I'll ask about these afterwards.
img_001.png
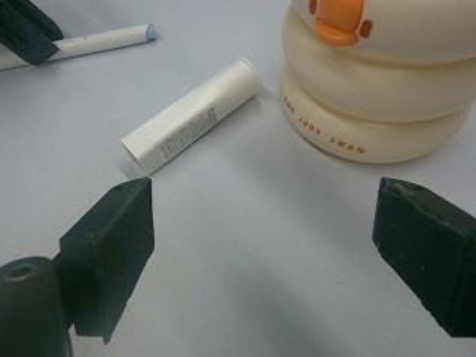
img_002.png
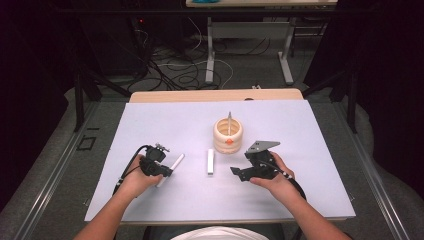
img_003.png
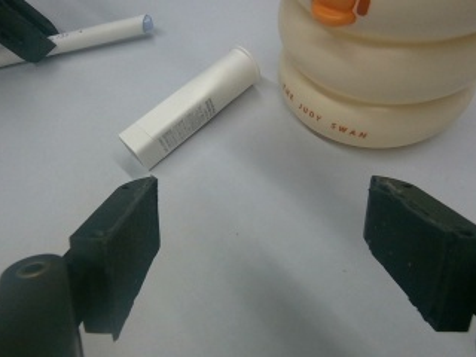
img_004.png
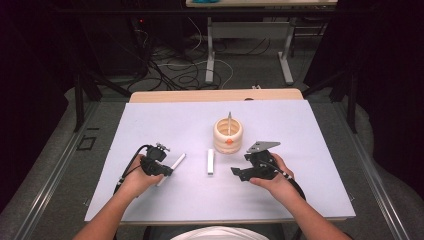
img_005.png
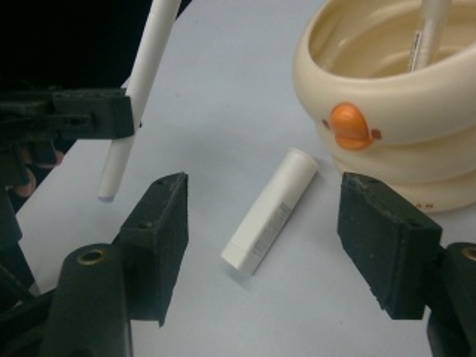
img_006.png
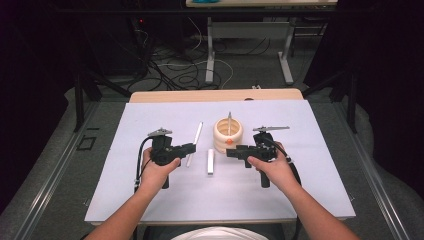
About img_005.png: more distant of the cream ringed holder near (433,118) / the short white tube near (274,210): The short white tube.
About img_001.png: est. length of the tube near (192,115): 9 cm.
